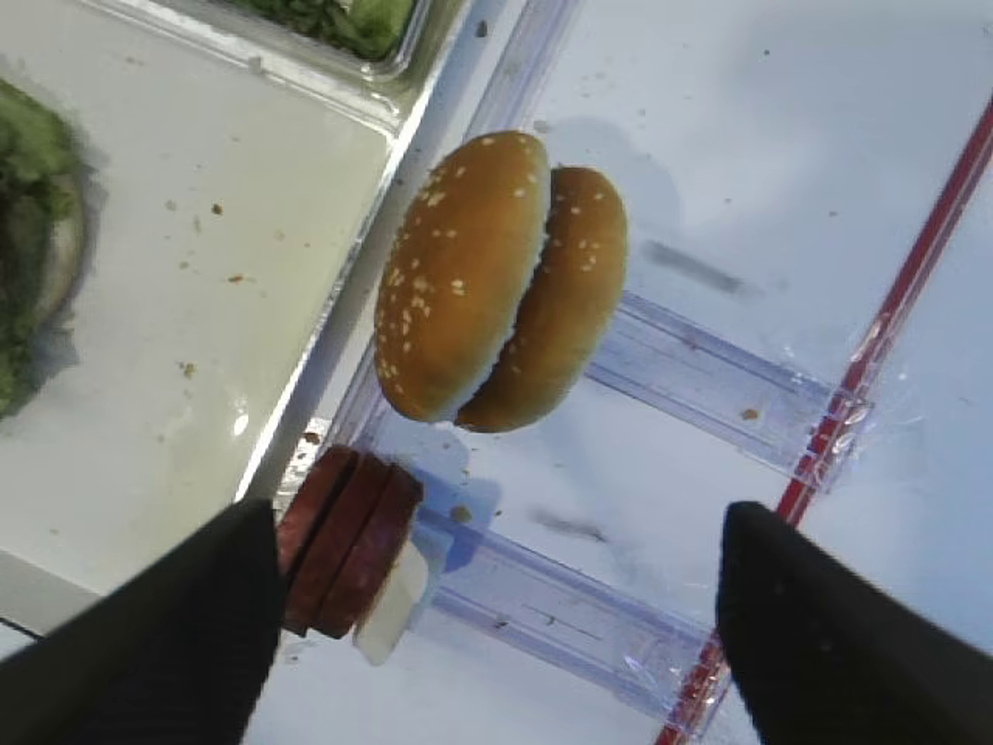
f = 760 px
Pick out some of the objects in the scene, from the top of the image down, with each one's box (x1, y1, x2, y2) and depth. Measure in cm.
1. white tray: [0, 0, 465, 593]; 28.8 cm
2. clear plastic container: [107, 0, 434, 82]; 28.2 cm
3. green lettuce: [0, 81, 76, 416]; 26.9 cm
4. sesame burger bun: [375, 132, 627, 431]; 18.9 cm
5. sesame burger bun: [36, 175, 85, 326]; 27.8 cm
6. brown burger patty: [284, 455, 391, 636]; 23.8 cm
7. brown burger patty: [313, 466, 424, 638]; 24.2 cm
8. white cheese slice: [354, 540, 428, 666]; 24.4 cm

